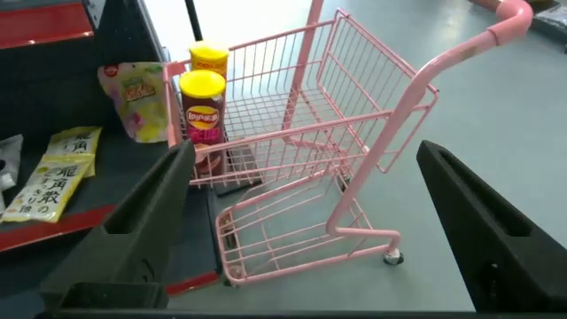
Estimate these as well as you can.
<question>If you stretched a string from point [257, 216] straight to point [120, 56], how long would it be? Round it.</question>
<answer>74cm</answer>
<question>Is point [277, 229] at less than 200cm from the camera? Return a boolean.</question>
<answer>True</answer>
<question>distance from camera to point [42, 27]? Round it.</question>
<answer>38cm</answer>
